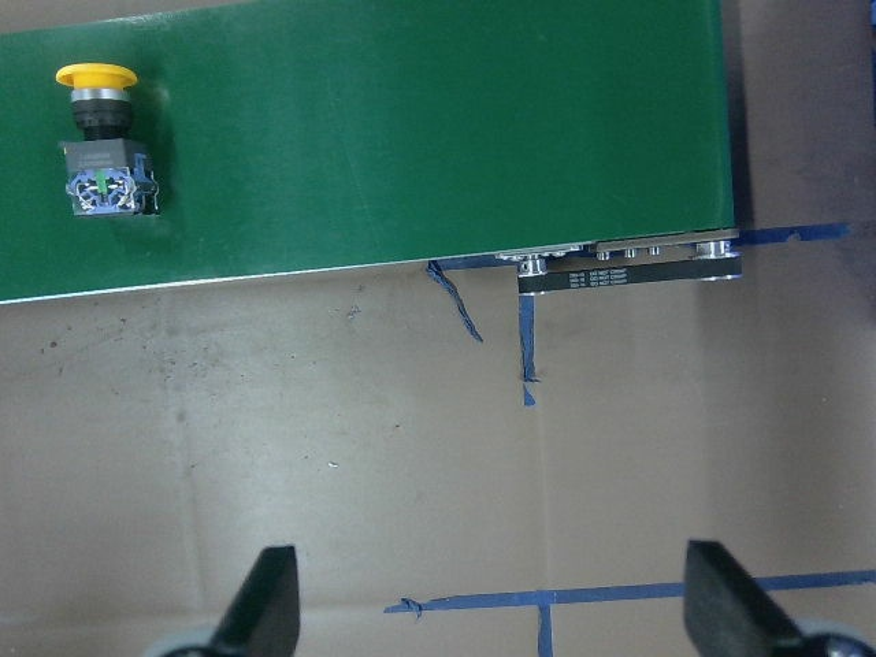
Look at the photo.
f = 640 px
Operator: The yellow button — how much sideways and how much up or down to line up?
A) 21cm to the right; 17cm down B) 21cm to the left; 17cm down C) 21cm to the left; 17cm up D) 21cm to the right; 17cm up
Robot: C) 21cm to the left; 17cm up
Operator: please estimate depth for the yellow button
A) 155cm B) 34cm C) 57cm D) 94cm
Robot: B) 34cm
